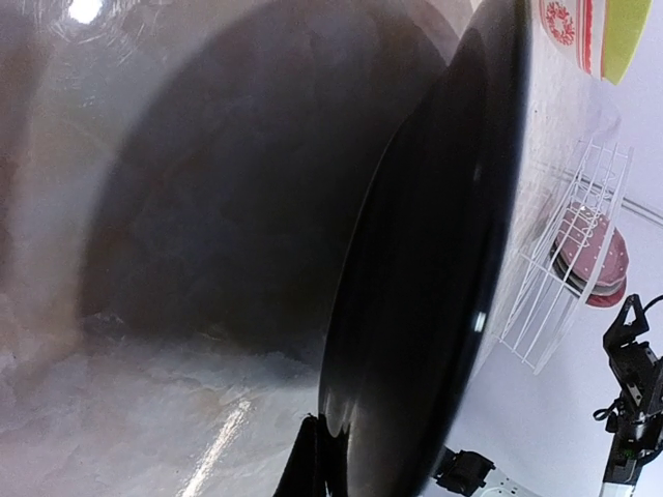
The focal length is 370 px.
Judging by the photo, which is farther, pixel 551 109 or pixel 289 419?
pixel 551 109

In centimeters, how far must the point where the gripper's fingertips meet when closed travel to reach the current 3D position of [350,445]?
2.7

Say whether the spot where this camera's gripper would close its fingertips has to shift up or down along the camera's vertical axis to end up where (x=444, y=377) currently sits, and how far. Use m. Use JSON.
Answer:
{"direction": "up", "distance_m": 0.033}

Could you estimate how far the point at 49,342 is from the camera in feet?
0.225

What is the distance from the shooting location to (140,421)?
0.331ft

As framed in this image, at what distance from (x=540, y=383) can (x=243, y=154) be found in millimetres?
925

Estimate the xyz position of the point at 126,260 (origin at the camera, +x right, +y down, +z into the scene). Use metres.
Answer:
(-0.049, 0.003, 0.079)

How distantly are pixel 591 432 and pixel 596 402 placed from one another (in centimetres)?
7.5

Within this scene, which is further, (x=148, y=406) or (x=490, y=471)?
(x=490, y=471)

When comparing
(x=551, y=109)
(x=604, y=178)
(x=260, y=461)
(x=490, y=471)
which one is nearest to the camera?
(x=260, y=461)

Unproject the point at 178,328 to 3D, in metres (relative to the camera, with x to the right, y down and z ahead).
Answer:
(-0.045, 0.023, 0.099)

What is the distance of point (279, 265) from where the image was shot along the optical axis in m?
0.121

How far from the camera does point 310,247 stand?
129 millimetres

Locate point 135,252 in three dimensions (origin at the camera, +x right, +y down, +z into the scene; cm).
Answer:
(-4.7, 0.1, 8.0)

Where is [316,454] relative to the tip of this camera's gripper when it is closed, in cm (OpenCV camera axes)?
(-0.5, -0.4, -2.0)

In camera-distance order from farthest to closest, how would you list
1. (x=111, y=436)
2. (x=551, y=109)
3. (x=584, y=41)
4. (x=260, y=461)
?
1. (x=551, y=109)
2. (x=260, y=461)
3. (x=584, y=41)
4. (x=111, y=436)

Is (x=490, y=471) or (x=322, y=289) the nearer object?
(x=322, y=289)

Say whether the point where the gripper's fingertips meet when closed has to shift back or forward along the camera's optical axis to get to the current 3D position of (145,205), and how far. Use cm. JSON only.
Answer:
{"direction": "back", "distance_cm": 1.7}

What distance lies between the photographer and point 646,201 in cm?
70.5

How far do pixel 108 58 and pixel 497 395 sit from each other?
3.156 ft

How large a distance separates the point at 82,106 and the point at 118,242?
33 millimetres

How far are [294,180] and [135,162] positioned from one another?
0.164ft

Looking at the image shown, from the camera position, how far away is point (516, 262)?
0.486 m

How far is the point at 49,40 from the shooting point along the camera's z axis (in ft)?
0.148

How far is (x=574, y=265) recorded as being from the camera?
59.2 centimetres

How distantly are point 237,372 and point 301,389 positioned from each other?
5.3 centimetres

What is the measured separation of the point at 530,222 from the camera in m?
0.449
